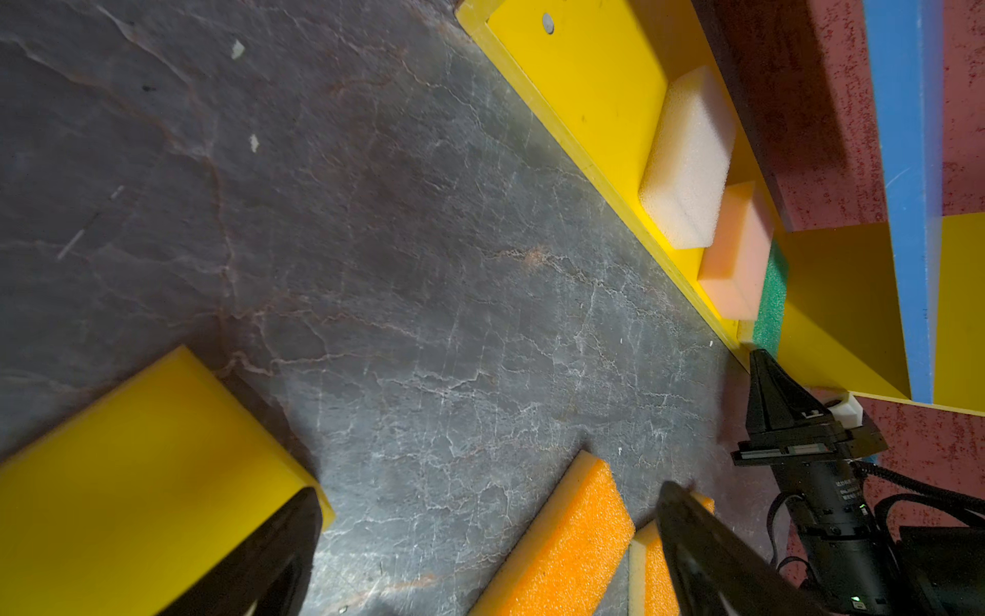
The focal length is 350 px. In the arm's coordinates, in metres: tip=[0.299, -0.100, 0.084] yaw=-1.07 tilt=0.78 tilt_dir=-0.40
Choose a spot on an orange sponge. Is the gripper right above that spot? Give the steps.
Orange sponge: at (651, 589)
Going straight down, the gripper lands at: (380, 426)
Offset right in the image ≈ 0.211 m
Offset up in the image ≈ -0.161 m
Image right, in the arm's axes = (cos(yaw), sin(yaw)) = (cos(-1.07), sin(-1.07)) = (0.480, -0.877)
Image up, in the arm's axes = (-sin(yaw), cos(yaw)) = (0.877, 0.480)
Move = offset right × image right + offset up × image up = 0.211 × (0.480, -0.877) + (-0.161) × (0.877, 0.480) = (-0.040, -0.262) m
Target = tip + move = (0.299, -0.100) + (-0.040, -0.262) = (0.259, -0.362) m
Distance to move = √((-0.040)² + (-0.262)²) = 0.265 m
Lined up (within 0.02 m)? 0.265 ≥ 0.02, so no
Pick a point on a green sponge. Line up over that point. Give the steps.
Green sponge: at (757, 332)
Going straight down, the gripper lands at: (380, 426)
Offset right in the image ≈ 0.391 m
Offset up in the image ≈ 0.019 m
Image right, in the arm's axes = (cos(yaw), sin(yaw)) = (cos(-1.07), sin(-1.07)) = (0.480, -0.877)
Image up, in the arm's axes = (-sin(yaw), cos(yaw)) = (0.877, 0.480)
Move = offset right × image right + offset up × image up = 0.391 × (0.480, -0.877) + 0.019 × (0.877, 0.480) = (0.204, -0.334) m
Target = tip + move = (0.299, -0.100) + (0.204, -0.334) = (0.503, -0.434) m
Distance to move = √(0.204² + (-0.334)²) = 0.391 m
Lined up to begin with (within 0.02 m)? 0.391 ≥ 0.02, so no
